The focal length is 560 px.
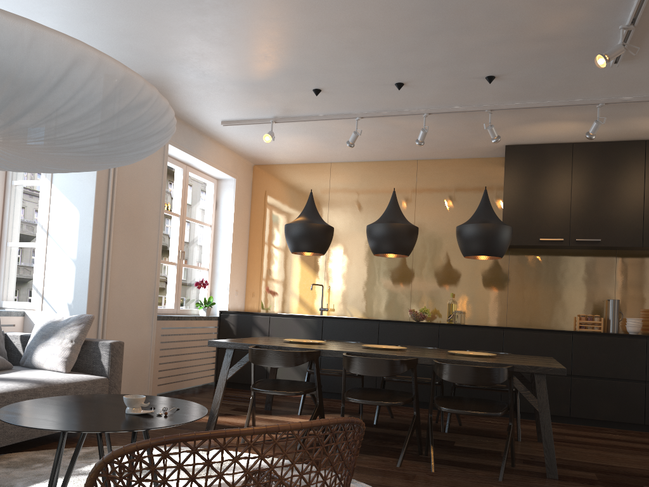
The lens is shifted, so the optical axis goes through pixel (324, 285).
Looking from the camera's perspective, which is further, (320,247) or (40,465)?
(320,247)

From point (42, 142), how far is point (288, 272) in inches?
206

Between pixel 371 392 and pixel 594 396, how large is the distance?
103 inches

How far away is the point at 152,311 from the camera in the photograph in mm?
5335

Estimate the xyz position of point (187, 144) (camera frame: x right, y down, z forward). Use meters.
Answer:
(-1.41, -1.46, 5.81)

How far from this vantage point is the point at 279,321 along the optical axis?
6.29 m

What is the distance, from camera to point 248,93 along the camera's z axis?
485 cm

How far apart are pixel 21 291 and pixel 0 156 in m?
56.8

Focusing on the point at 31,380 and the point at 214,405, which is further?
the point at 214,405

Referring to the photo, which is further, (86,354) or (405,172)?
(405,172)

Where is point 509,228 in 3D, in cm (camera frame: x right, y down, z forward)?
(134, -41, 407)

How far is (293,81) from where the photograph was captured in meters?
4.54

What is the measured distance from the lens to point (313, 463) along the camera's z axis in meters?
1.21

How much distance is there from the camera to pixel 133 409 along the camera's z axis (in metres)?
2.36

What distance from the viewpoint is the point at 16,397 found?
318cm

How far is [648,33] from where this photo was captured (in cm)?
351

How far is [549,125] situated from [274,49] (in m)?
2.76

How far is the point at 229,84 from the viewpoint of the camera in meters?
4.66

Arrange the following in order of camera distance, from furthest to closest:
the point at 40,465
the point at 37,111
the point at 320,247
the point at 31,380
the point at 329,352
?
the point at 320,247, the point at 329,352, the point at 31,380, the point at 40,465, the point at 37,111

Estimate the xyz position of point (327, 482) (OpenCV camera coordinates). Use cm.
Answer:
(2, 109, 310)

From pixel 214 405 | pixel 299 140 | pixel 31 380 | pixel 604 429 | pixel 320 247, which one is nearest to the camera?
pixel 31 380

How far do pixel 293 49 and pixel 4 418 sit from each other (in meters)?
3.03

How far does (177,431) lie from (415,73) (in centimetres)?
323
